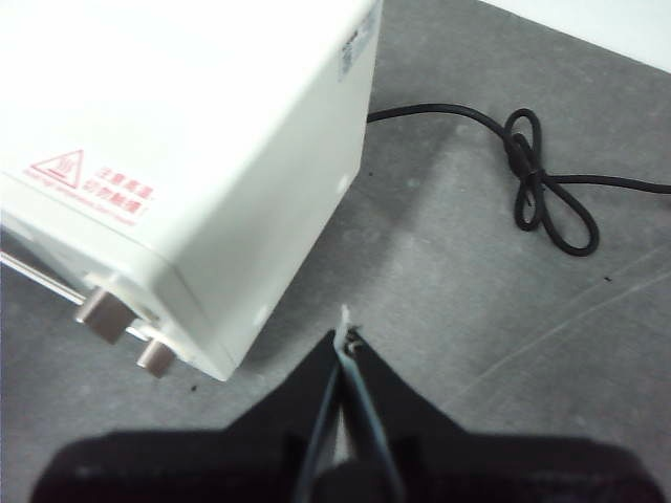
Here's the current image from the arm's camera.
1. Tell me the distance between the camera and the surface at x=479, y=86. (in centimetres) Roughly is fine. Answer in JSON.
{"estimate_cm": 50}
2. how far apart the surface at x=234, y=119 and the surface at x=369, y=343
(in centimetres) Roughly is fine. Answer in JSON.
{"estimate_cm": 22}
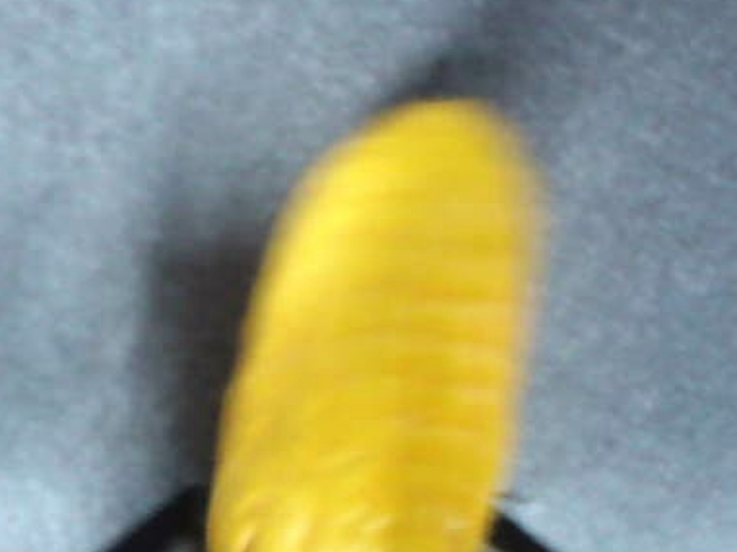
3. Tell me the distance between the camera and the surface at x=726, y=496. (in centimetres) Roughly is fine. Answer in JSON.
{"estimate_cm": 15}
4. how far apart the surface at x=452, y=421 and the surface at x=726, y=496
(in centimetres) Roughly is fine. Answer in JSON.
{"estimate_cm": 7}
